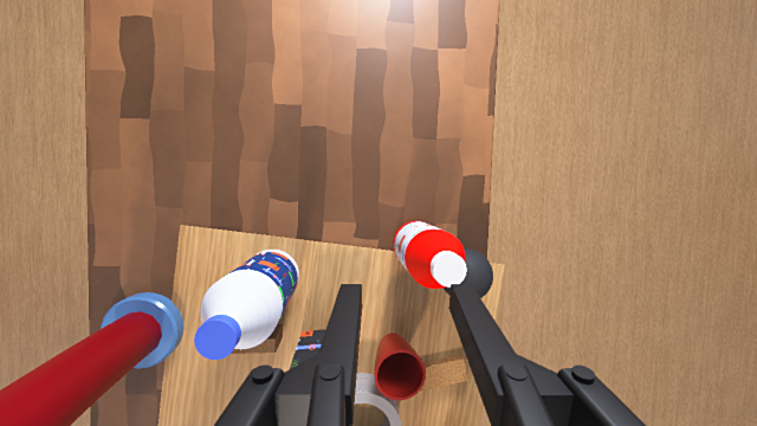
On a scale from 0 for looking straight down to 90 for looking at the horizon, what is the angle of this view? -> 6°.
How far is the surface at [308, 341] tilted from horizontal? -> 90°.
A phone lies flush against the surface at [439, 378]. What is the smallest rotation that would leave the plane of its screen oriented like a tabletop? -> 0°.
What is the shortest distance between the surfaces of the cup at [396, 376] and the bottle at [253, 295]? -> 122 mm.
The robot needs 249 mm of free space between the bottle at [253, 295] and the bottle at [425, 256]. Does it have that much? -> No.
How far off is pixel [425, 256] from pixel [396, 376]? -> 198 mm.
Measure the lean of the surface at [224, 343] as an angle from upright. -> 90°.
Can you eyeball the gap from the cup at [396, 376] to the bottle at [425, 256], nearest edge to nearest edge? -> 84 mm.
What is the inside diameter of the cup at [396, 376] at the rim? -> 53 mm.
